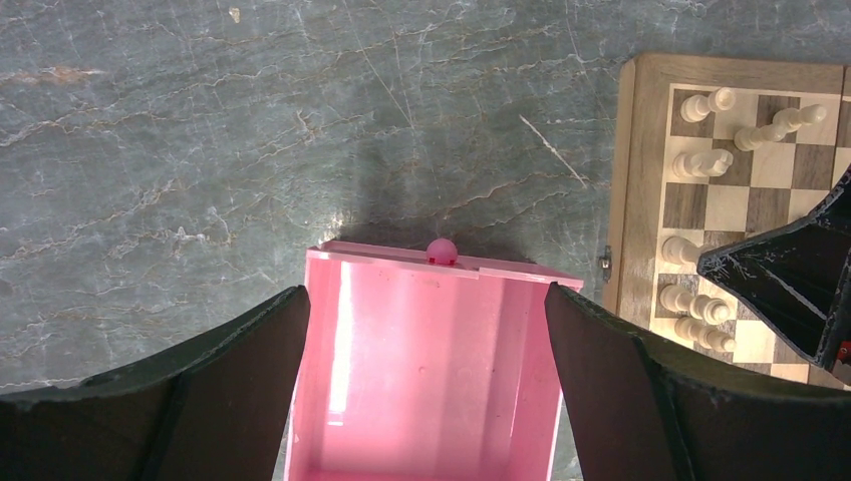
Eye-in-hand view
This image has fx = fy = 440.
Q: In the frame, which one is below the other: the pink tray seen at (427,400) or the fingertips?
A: the pink tray seen at (427,400)
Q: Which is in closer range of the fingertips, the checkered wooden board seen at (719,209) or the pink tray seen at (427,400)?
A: pink tray
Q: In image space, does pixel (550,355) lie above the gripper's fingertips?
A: no
